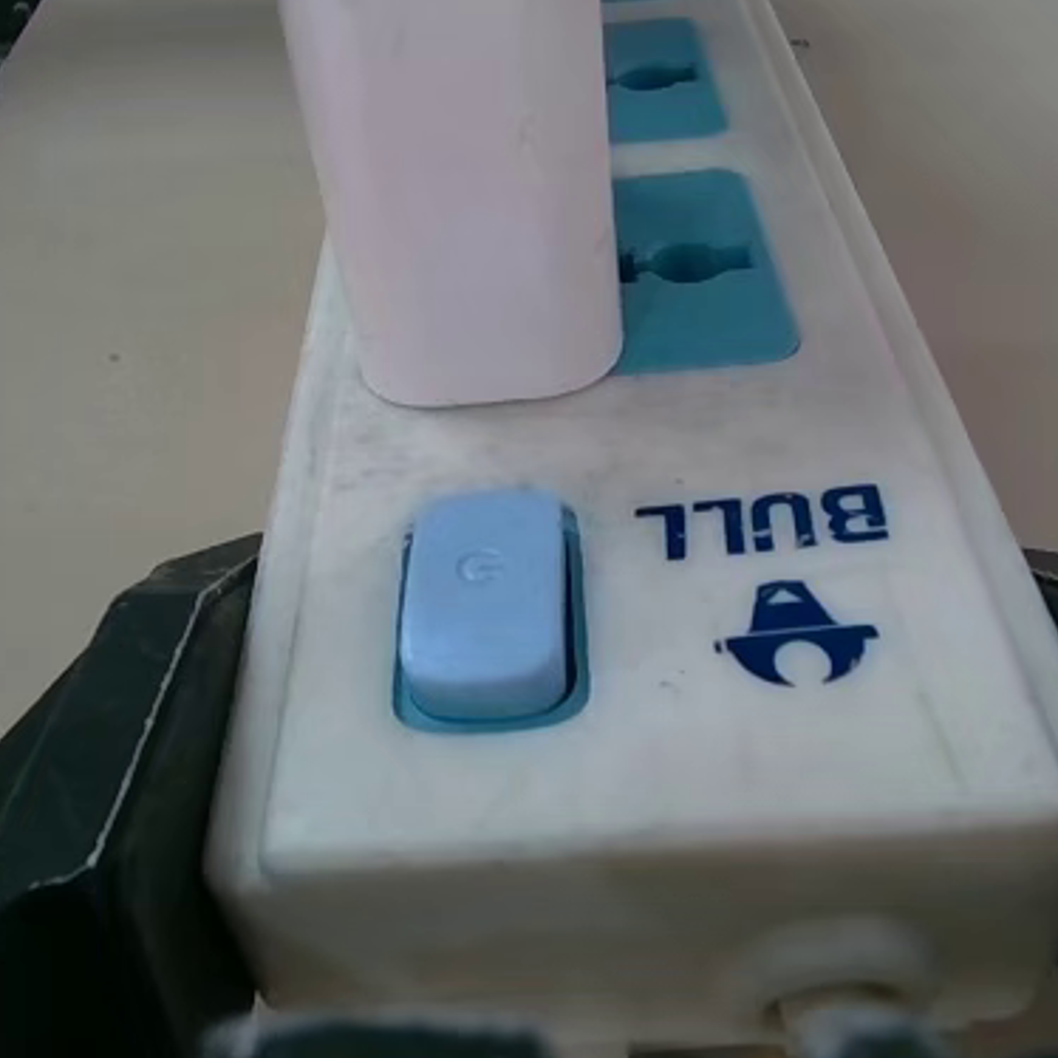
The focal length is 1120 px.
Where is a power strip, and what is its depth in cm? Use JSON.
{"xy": [827, 779], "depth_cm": 6.6}
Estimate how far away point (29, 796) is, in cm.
6.1
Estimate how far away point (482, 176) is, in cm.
8.0
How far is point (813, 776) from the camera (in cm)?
6.6
